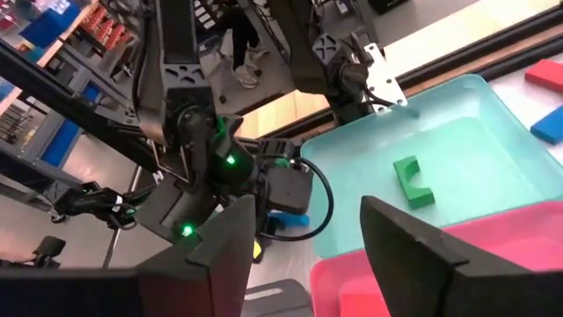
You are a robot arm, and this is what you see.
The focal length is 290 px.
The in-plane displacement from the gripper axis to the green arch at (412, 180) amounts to 7 inches right and 4 inches down.
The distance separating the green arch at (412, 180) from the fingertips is 13 inches.
